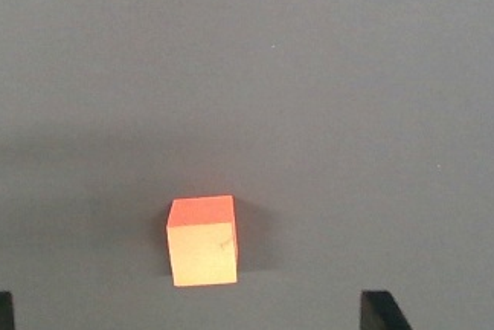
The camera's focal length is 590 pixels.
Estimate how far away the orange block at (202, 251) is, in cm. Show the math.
True size: about 8.4 cm
Edges: (199, 197), (205, 284)
Apparent size = sqrt((205 - 199)^2 + (284 - 197)^2) = 87 px
Depth = focal length * true size / apparent size = 590 * 8.4 / 87 = 57.0 cm
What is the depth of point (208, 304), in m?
0.633
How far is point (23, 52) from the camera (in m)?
0.569
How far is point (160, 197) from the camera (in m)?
0.603
